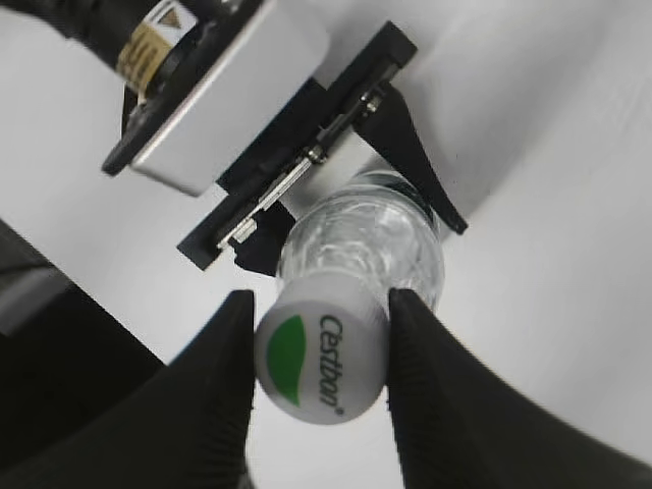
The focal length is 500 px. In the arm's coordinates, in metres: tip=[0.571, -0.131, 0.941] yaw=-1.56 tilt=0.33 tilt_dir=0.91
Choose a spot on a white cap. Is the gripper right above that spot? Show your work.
White cap: pixel (321, 366)
Going straight down, the gripper lands at: (323, 330)
Offset right in the picture: about 0.003 m
Offset up in the picture: about 0.000 m
Picture right, in the arm's axes = (cos(yaw), sin(yaw)) = (cos(-1.56), sin(-1.56)) = (0.011, -1.000)
Picture up, in the arm's axes = (-sin(yaw), cos(yaw)) = (1.000, 0.011)
Move = offset right * picture right + offset up * picture up = 0.003 * (0.011, -1.000) + 0.000 * (1.000, 0.011) = (0.000, -0.003) m
Target = tip + move = (0.571, -0.131) + (0.000, -0.003) = (0.571, -0.134) m
Distance to move = sqrt(0.000^2 + (-0.003)^2) = 0.003 m
Lined up (within 0.02 m)? 0.003 < 0.02, so yes
